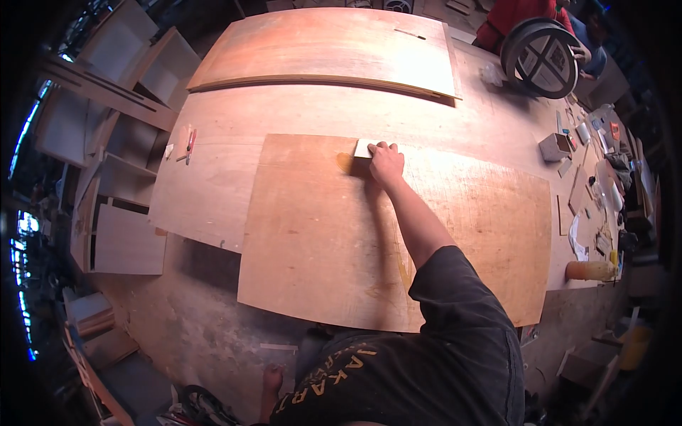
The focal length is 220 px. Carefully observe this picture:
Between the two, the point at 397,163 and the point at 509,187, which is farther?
the point at 509,187

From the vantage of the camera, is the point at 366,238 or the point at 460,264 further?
the point at 366,238

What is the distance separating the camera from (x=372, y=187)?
0.667 meters

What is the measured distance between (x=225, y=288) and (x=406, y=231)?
5.132ft

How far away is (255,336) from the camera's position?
1415 millimetres

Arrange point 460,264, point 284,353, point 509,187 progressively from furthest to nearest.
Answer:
point 284,353 → point 509,187 → point 460,264

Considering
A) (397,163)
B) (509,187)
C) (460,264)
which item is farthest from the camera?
(509,187)

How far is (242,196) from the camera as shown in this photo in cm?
71.6

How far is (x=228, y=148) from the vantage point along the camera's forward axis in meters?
0.762

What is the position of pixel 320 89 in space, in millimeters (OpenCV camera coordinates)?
(-70, -491, 755)

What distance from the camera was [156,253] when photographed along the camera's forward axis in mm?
1518

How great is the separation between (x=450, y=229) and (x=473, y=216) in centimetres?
9.8

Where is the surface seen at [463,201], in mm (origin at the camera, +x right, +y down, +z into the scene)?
(413, -45, 640)

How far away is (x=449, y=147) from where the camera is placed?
68.0 centimetres

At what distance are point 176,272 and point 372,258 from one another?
1828mm

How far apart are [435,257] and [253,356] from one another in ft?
5.559

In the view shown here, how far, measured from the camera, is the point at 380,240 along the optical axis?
2.117 ft

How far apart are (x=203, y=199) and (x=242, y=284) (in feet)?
1.202

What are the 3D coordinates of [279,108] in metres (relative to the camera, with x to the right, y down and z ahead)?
(-0.230, -0.416, 0.758)

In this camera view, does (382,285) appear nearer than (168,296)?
Yes

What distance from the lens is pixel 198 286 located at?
4.908ft

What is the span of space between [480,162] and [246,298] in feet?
3.094

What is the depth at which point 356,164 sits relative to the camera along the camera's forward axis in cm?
67.8
